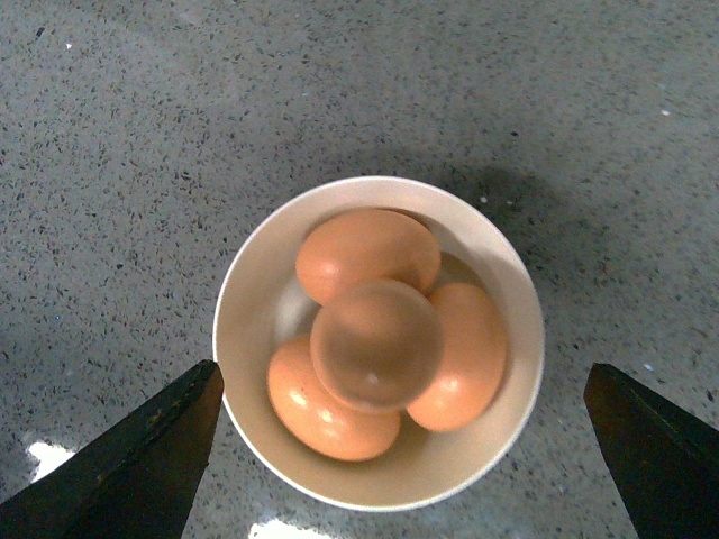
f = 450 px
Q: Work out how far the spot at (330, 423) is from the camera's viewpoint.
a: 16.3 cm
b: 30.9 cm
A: a
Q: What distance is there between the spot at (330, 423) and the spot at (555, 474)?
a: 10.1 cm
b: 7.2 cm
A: a
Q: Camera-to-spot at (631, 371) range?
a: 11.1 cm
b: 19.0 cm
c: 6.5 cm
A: b
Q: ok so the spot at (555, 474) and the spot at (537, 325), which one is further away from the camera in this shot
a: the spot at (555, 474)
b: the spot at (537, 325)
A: a
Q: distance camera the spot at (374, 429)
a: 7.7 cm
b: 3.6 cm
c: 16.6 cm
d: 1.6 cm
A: c
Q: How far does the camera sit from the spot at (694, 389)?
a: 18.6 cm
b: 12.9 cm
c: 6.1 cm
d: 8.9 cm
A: a
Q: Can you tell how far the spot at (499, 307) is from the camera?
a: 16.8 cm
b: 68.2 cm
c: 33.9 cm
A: a
